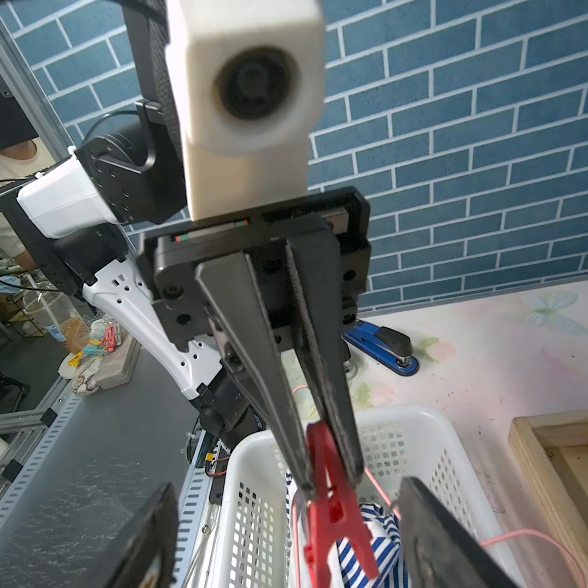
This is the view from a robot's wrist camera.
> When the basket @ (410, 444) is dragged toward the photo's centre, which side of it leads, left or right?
Left
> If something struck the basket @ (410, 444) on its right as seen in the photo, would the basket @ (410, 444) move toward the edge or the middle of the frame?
The middle
